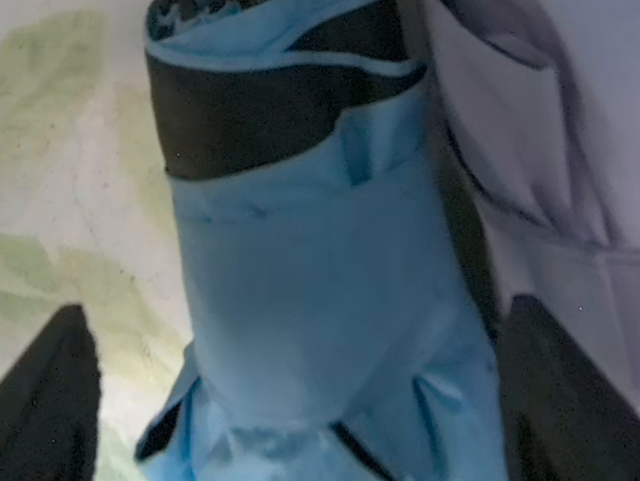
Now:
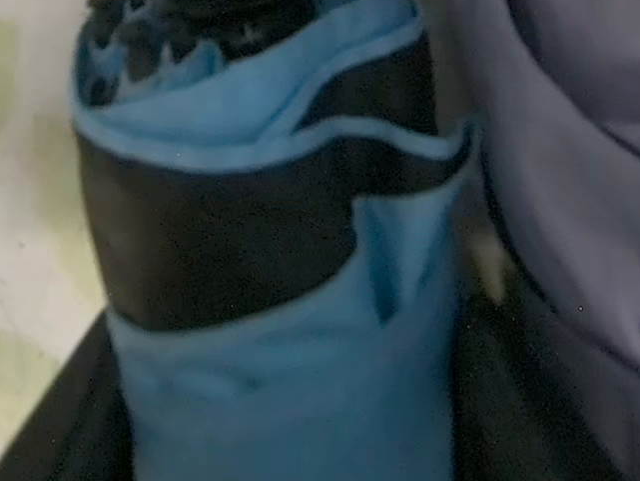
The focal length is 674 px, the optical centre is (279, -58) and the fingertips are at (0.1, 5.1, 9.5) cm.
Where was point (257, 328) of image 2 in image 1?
[263, 176]
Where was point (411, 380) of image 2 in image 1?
[381, 230]
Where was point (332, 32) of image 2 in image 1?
out of view
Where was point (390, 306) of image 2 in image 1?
[363, 176]
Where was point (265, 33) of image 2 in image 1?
out of view
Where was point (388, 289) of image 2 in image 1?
[364, 167]
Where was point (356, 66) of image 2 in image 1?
[337, 17]
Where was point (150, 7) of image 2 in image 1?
out of view
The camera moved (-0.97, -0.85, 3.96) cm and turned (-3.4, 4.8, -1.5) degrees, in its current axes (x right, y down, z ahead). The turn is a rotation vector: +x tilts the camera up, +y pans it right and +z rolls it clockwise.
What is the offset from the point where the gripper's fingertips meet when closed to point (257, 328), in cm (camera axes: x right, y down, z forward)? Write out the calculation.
Match in image 1: (263, 176)
Lens distortion: small
Without the rotation = (263, 176) rotated by (3.4, -4.8, 1.5) degrees = (202, 132)
Disparity in y = 132 - 328 = -196 px
Pixels from centre = 132 - (-58) = 190 px
Depth = (focal length × move down - pixels from centre × move ahead) / disparity = (674 × (-0.85) - 190 × 3.96) / (-196) = (-572.9 - 752.4) / (-196) = -1325.3 / (-196) = 6.8 cm
Right of the camera ≈ -0.2 cm
Down from the camera ≈ 3.6 cm
From the fingertips = (right, down, depth) - fingertips = (-0.2, 3.6, 6.8) - (0.1, 5.1, 9.5) = (-0.3, -1.5, -2.7) cm
Between the fingers? no
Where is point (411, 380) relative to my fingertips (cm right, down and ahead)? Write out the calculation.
Match in image 1: (381, 230)
Lens distortion: small
Without the rotation = (381, 230) rotated by (3.4, -4.8, 1.5) degrees = (315, 183)
Disparity in y = 183 - 380 = -197 px
Pixels from centre = 183 - (-58) = 241 px
Depth = (focal length × move down - pixels from centre × move ahead) / disparity = (674 × (-0.85) - 241 × 3.96) / (-197) = (-572.9 - 954.36) / (-197) = -1527.26 / (-197) = 7.8 cm
Right of the camera ≈ 1.5 cm
Down from the camera ≈ 4.7 cm
From the fingertips = (right, down, depth) - fingertips = (1.5, 4.7, 7.8) - (0.1, 5.1, 9.5) = (1.4, -0.4, -1.7) cm
Between the fingers? maybe
